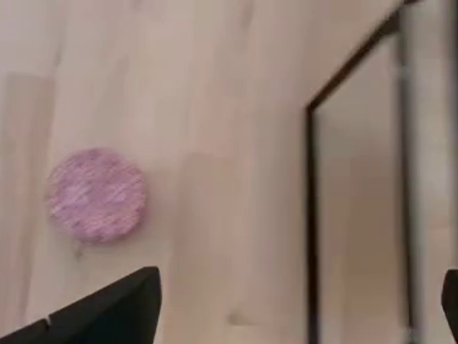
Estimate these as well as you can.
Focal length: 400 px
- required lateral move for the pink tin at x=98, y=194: left
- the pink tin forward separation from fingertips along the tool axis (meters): 0.147
